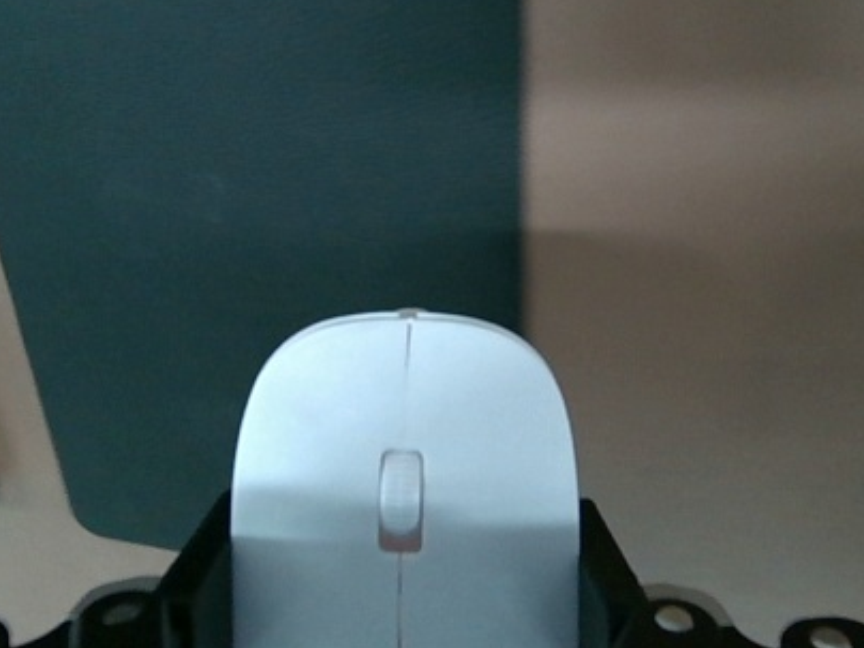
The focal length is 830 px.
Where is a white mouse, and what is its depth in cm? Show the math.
Position in the image: (403, 505)
Endpoints: (232, 518), (576, 518)
Apparent size = 576 - 232 = 344 px
Actual size ~ 5.6 cm
Distance from the camera = focal length * actual size / apparent size = 830 * 5.6 / 344 = 13.5 cm
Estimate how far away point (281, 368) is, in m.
0.139
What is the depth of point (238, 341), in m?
0.243
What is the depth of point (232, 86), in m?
0.210
